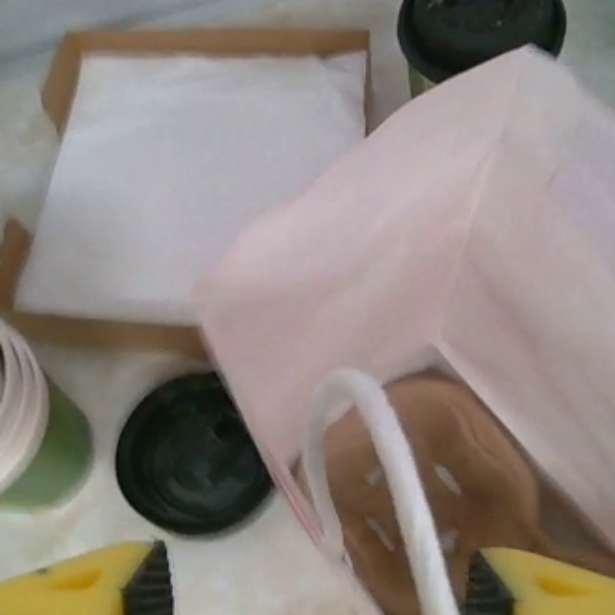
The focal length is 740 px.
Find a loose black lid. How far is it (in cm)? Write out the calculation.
Location: (195, 456)
Edges: (149, 392), (220, 533)
Size in pixels = √((220 − 149)² + (533 − 392)²) = 158 px
Actual size ≈ 8.9 cm
Distance from the camera = focal length × actual size ÷ size in pixels = 740 × 8.9 ÷ 158 = 41.7 cm
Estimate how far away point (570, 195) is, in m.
0.212
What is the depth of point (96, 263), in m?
0.450
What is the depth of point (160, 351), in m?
0.452
